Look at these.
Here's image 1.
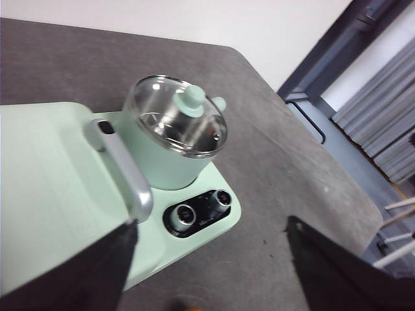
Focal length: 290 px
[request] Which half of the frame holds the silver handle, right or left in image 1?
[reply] Left.
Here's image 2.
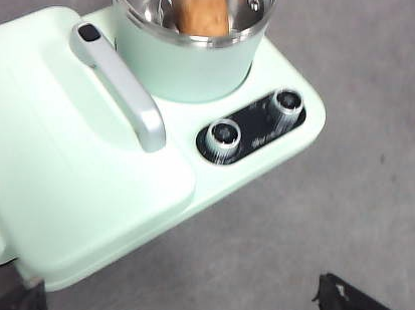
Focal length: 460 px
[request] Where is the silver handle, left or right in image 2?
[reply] Left.
